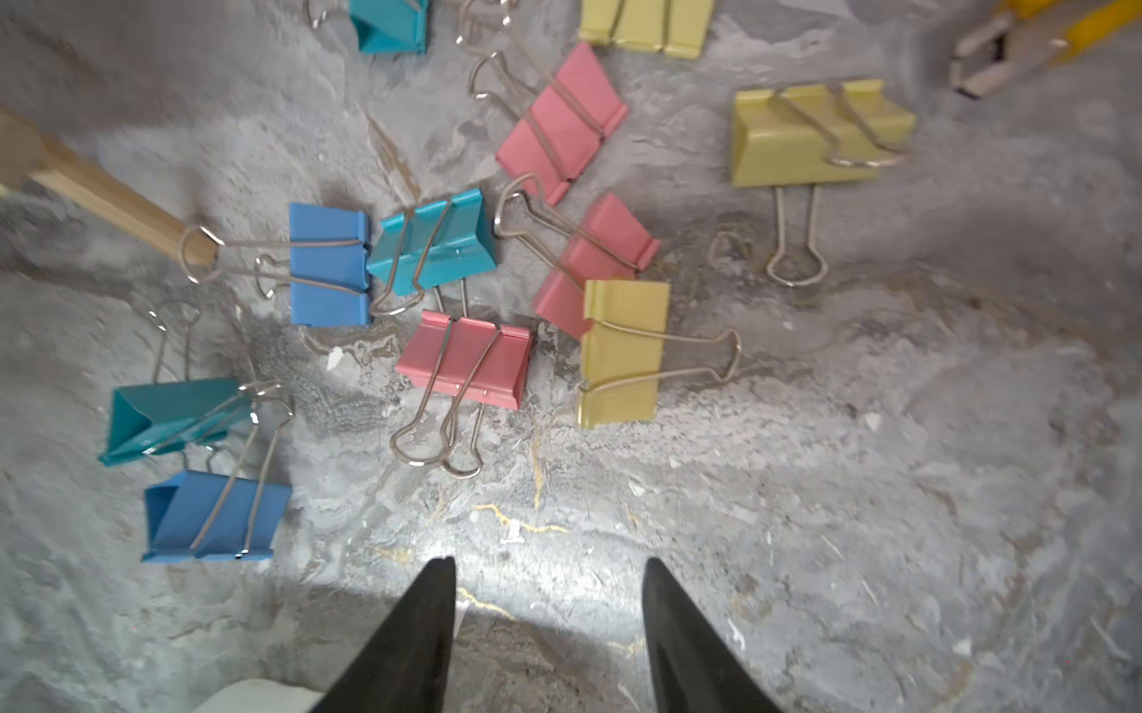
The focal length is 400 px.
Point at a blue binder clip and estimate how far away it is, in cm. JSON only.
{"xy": [434, 248], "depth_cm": 16.6}
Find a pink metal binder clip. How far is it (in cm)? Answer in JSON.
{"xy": [577, 112], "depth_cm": 16.0}
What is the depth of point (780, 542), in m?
0.163
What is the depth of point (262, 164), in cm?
20.3
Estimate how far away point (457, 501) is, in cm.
18.9
